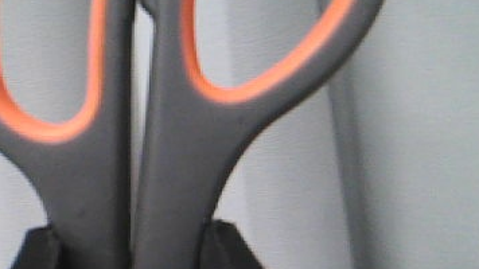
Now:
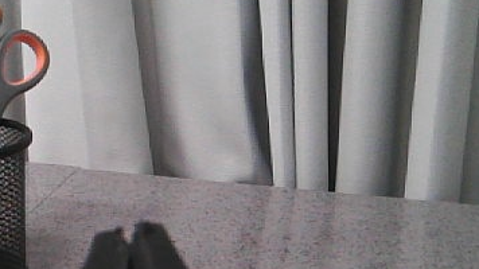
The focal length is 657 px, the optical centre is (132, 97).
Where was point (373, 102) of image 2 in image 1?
out of view
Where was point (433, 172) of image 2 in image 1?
out of view
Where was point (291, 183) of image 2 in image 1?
out of view
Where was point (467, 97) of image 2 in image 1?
out of view
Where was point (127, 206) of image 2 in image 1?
out of view
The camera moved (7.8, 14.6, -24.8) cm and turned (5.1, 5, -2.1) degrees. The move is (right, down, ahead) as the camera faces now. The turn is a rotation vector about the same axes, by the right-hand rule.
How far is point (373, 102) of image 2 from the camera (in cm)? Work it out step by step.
Match in image 1: out of view, so can't triangulate
Depth ≈ 59.8 cm
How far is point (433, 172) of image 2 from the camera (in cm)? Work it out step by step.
Match in image 1: out of view, so can't triangulate
Depth ≈ 58.3 cm
